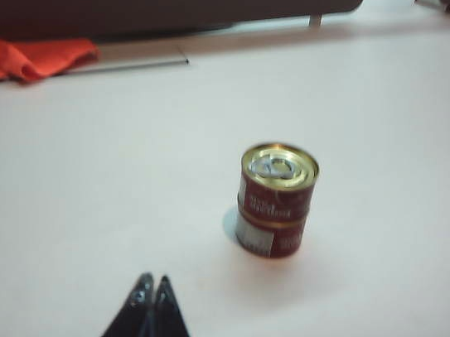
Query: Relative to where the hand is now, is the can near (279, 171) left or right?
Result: right
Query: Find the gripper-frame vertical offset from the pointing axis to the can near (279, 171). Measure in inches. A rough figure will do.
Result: 3 in down
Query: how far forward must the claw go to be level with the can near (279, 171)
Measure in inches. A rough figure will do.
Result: roughly 6 in
